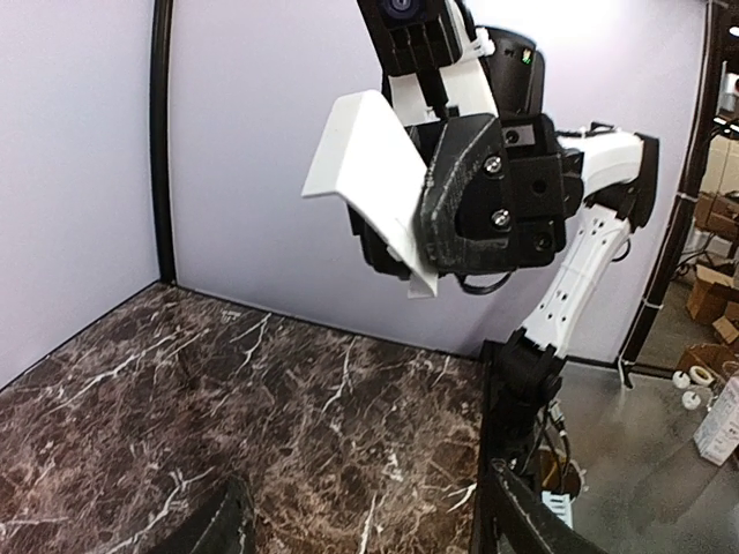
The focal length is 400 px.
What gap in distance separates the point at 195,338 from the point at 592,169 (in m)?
0.64

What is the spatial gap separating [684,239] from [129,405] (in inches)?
36.15

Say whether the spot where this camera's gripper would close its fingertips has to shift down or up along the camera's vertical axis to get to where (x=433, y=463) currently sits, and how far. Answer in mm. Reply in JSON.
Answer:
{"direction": "down", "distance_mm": 182}

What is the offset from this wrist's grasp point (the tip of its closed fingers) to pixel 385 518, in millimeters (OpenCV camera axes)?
(26, 213, 293)

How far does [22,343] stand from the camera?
508mm

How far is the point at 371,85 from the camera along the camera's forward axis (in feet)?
1.98

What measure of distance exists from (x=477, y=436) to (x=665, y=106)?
59.3 cm

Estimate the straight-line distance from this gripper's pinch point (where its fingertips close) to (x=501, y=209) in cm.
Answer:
10.9

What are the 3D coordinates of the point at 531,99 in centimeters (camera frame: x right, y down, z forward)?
(10.9, -11.4, 21.9)

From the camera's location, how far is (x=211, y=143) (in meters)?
0.74

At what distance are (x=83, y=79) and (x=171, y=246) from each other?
0.45 metres

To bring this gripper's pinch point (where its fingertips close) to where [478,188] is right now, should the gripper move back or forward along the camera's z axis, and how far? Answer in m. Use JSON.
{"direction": "forward", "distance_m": 0.050}

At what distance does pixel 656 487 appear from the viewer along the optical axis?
399mm

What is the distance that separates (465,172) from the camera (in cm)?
11.2

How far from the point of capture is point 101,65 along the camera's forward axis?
0.55m

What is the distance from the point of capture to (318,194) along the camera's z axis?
8.1 cm

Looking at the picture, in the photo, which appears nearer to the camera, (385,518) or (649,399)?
(385,518)

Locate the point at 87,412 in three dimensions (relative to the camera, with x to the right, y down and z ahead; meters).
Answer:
(-0.390, 0.192, 0.453)

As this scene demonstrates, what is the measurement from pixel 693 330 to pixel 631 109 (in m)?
3.04

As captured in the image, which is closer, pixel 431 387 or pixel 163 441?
pixel 163 441

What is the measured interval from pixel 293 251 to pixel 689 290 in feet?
13.92

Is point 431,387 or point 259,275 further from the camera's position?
point 259,275

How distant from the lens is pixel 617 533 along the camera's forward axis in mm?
344

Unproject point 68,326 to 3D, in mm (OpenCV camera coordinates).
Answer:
(-556, 91, 613)

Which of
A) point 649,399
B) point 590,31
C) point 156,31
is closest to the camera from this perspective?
point 590,31

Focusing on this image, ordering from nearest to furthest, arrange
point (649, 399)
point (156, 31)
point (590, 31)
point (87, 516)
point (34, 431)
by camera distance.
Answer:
point (87, 516), point (34, 431), point (590, 31), point (649, 399), point (156, 31)

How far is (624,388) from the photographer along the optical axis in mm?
603
